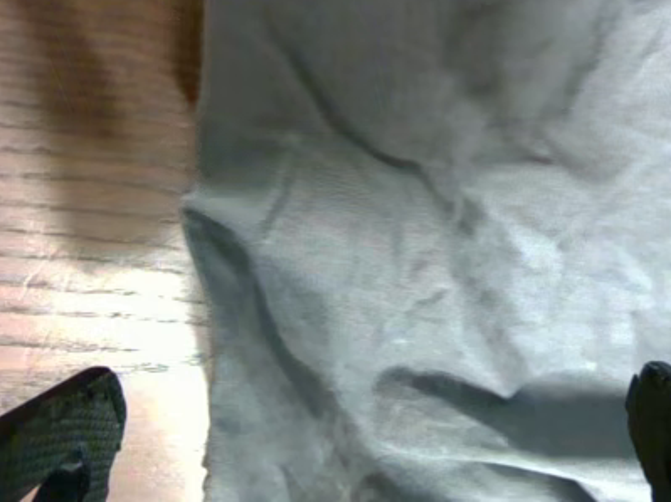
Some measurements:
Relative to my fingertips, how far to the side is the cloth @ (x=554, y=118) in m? 0.054 to the right
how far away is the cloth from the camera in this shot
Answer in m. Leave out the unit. 0.165
